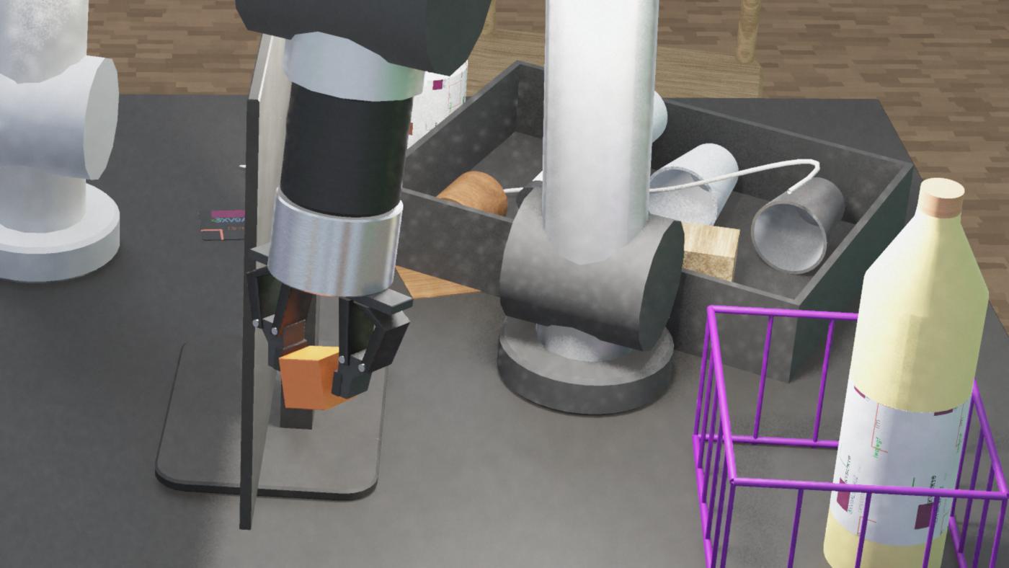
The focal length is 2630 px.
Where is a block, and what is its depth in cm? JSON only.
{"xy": [310, 378], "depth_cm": 158.7}
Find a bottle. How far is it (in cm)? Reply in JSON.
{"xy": [909, 387], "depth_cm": 184.9}
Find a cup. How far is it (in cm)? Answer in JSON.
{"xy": [697, 197], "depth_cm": 242.5}
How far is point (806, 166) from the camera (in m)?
2.42
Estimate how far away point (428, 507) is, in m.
1.99
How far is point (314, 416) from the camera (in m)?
2.07
